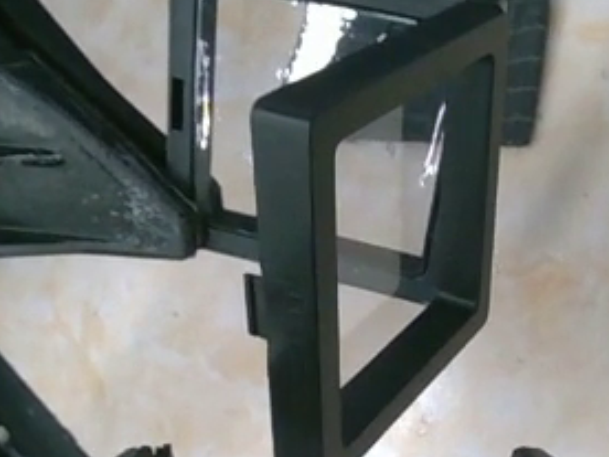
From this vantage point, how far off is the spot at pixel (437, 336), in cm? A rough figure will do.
19 centimetres
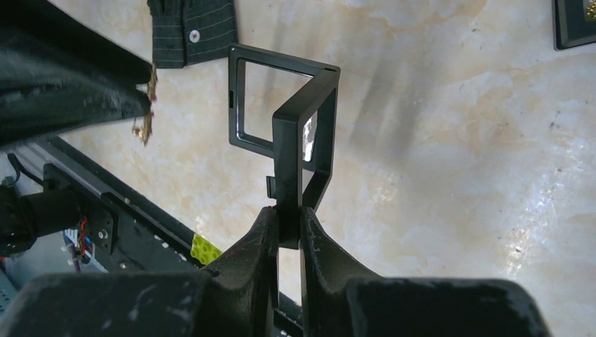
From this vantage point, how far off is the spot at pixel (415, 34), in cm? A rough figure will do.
20 centimetres
